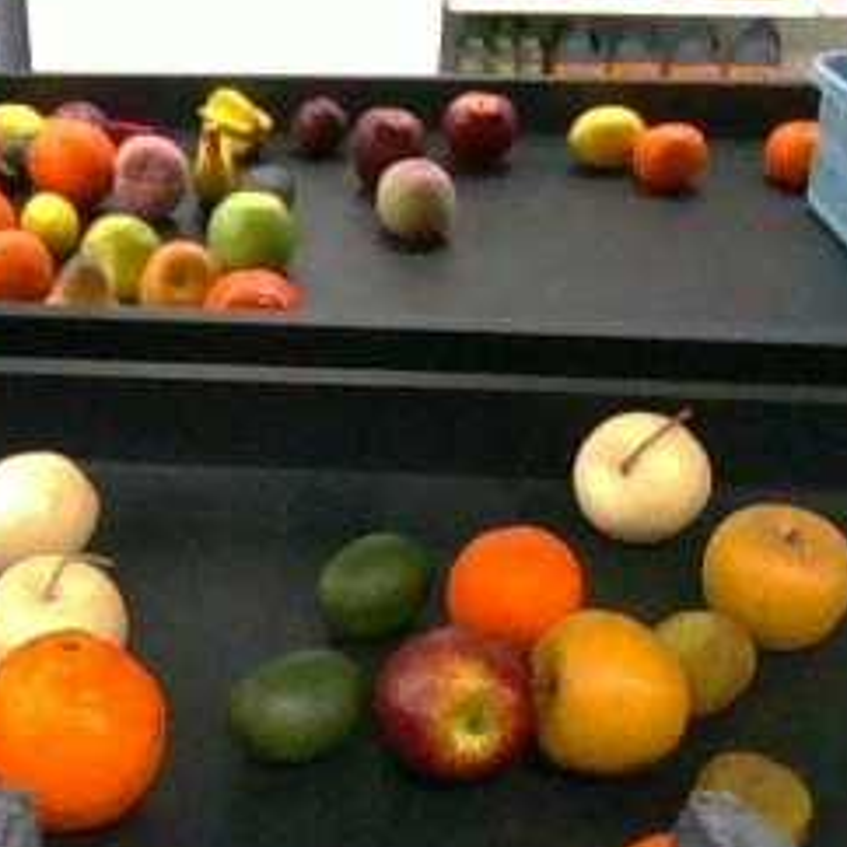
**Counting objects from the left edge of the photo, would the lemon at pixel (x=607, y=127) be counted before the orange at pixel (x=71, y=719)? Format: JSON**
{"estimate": "no"}

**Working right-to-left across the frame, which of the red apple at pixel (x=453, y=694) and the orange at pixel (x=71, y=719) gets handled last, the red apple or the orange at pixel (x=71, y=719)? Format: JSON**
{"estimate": "the orange"}

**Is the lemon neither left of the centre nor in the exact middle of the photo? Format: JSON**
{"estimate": "yes"}

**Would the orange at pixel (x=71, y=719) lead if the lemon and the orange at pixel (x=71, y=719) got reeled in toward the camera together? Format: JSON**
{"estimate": "yes"}

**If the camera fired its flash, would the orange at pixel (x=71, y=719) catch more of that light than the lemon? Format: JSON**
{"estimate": "yes"}

